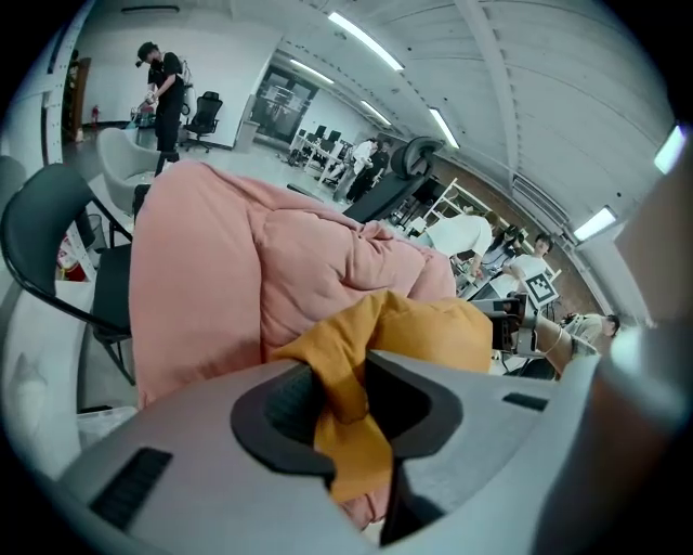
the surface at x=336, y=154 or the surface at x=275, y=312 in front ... the surface at x=275, y=312
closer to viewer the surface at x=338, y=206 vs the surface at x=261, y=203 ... the surface at x=261, y=203
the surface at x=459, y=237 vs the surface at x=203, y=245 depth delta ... 47.1 inches
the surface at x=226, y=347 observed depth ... 5.9 inches
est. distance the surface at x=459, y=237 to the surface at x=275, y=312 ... 65.1 inches
